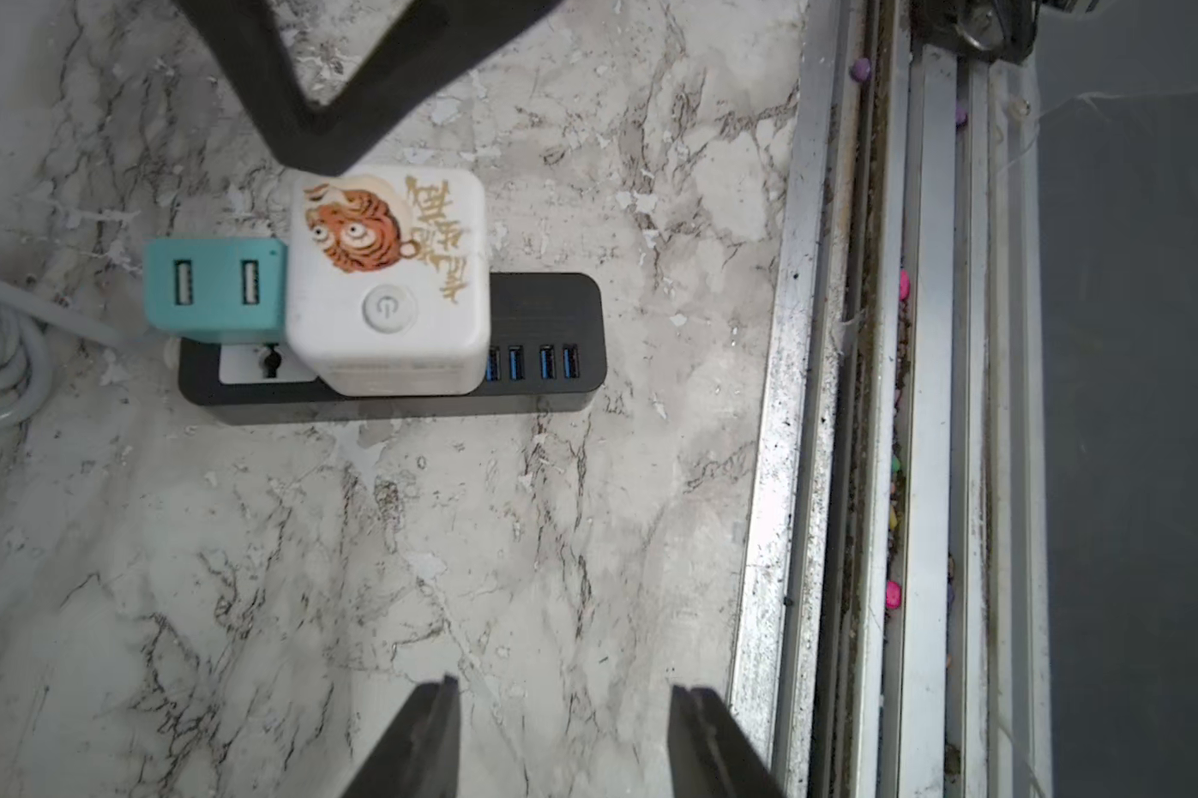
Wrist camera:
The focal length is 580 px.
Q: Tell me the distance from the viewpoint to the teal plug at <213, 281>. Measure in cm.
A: 16.5
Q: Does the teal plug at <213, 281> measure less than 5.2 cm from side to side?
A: yes
